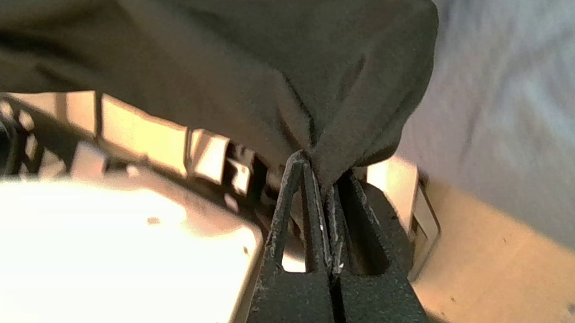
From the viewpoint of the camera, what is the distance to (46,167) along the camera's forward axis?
49.8 cm

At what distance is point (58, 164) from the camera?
0.485 metres

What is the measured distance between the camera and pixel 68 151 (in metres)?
0.474

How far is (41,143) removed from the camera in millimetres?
497

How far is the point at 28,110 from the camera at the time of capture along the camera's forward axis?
505 millimetres
